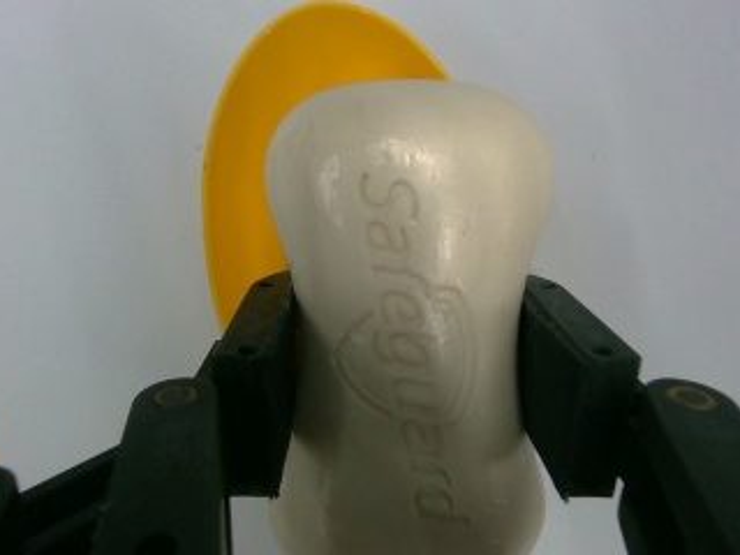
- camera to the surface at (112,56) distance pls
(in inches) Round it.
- approximately 7 inches
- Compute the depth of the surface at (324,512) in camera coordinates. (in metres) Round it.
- approximately 0.08 metres
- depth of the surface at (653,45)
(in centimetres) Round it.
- approximately 18 centimetres
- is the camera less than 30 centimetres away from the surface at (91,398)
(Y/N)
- Y
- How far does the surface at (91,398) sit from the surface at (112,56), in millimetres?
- approximately 119 millimetres
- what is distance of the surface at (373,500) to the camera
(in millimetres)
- approximately 74 millimetres
